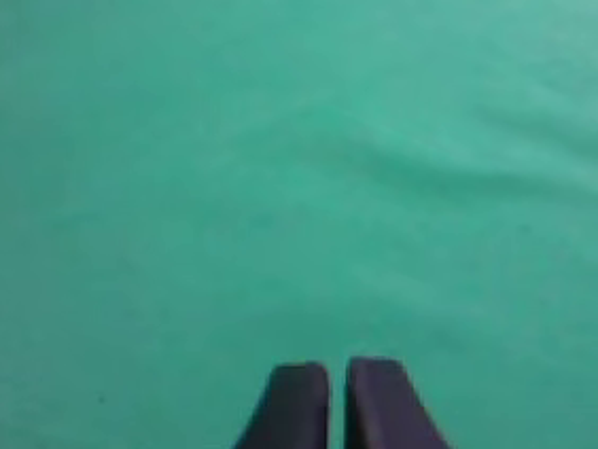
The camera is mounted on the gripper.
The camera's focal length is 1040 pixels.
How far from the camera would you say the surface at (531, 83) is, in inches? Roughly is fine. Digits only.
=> 16
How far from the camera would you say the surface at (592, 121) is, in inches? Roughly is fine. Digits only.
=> 16
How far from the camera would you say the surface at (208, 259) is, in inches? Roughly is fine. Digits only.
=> 15
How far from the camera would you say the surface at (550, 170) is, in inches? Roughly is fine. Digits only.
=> 15
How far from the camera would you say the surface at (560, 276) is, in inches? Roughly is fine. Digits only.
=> 14
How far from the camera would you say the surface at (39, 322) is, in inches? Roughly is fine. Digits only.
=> 15
